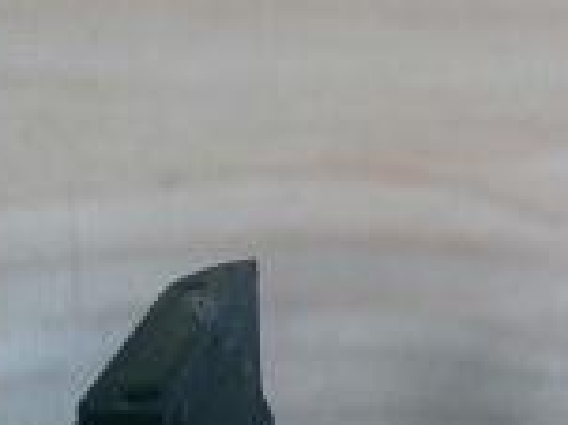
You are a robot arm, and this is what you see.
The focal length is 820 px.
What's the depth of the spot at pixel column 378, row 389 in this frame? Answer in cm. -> Close to 12.0 centimetres.
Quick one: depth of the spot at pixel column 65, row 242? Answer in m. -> Close to 0.131 metres.
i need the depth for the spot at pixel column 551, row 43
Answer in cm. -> About 16.2 centimetres.
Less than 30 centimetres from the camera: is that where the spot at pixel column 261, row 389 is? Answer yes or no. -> Yes
